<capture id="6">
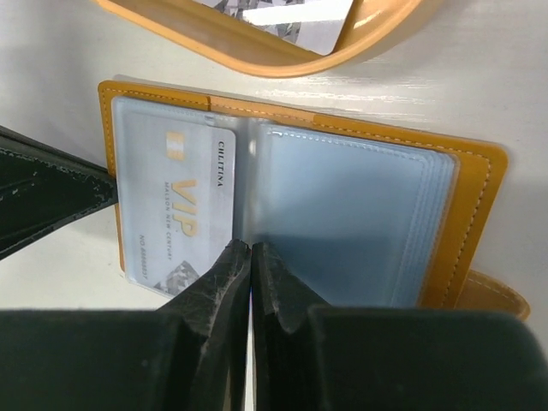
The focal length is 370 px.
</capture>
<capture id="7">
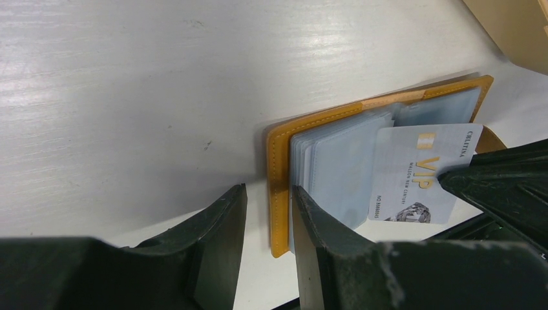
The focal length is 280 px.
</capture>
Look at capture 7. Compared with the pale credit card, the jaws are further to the left in the image.
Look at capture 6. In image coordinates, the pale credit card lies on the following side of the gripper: left.
